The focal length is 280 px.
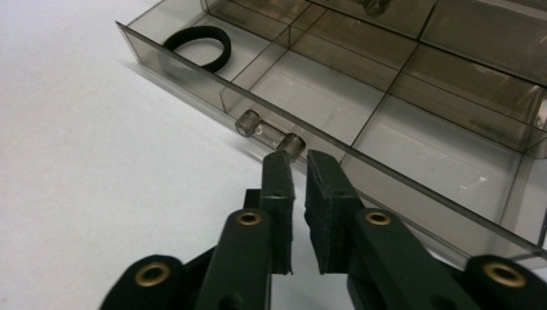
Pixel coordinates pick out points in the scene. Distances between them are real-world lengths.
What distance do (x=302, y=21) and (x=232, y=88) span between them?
7.0 centimetres

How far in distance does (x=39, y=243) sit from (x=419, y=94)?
204mm

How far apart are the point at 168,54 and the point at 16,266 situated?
11.9 cm

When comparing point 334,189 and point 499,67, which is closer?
point 334,189

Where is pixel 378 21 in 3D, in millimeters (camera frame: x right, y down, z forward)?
(53, -67, 140)

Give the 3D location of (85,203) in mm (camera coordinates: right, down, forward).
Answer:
(-90, 24, 135)

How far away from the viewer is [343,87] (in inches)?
6.82

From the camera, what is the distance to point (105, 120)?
0.529 ft

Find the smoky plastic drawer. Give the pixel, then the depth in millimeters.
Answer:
(413, 110), 163 millimeters

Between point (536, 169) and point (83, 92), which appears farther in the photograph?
point (83, 92)

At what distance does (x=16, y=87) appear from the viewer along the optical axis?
6.94 inches

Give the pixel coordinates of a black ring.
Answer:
(199, 48)

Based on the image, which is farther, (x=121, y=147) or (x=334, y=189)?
(x=121, y=147)

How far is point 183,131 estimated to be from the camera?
0.514ft

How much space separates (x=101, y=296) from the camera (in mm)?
113

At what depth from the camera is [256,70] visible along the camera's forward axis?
0.18 metres

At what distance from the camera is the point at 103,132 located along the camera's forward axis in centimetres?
15.7

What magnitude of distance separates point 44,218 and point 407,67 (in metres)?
0.20

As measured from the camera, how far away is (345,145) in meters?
0.11
